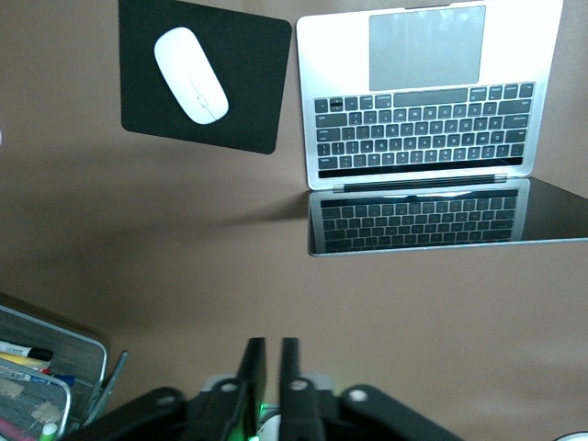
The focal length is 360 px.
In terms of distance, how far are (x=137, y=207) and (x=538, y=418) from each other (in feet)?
2.60

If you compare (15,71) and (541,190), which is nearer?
(541,190)

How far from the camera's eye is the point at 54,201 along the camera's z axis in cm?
51.2

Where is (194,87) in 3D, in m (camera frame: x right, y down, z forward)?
(-0.124, -0.165, 0.427)

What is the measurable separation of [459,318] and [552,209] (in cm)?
27.4

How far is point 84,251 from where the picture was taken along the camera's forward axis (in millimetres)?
542

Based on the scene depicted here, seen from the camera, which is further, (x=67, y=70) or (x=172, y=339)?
(x=172, y=339)

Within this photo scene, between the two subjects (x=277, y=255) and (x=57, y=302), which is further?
(x=57, y=302)

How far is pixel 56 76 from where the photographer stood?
0.45 metres

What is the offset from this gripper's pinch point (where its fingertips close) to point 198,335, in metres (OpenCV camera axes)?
(-0.155, 0.126, 0.434)

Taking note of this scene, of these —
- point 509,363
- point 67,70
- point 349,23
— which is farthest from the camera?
point 509,363

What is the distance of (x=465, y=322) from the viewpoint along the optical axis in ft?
1.89

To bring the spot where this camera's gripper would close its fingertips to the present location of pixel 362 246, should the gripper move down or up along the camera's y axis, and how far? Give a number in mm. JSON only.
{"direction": "up", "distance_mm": 42}

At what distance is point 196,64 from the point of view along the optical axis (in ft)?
1.37

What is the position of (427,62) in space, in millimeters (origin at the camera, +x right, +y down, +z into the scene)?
(158, -196, 428)

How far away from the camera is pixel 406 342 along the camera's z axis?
59.4cm

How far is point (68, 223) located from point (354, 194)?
42.1 centimetres

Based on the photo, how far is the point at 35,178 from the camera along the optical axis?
500mm

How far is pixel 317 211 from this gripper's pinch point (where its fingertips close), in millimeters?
264

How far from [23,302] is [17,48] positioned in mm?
390

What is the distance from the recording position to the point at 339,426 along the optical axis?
0.351 feet

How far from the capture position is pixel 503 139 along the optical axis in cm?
46.2

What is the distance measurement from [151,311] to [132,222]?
158 mm

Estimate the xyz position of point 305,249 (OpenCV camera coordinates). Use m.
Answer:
(0.013, 0.037, 0.533)

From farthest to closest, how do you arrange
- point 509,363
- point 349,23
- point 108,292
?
point 509,363 > point 108,292 > point 349,23

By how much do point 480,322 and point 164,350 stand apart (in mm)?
531

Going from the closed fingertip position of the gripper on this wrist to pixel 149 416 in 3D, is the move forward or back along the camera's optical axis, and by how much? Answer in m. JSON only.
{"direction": "back", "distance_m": 0.063}
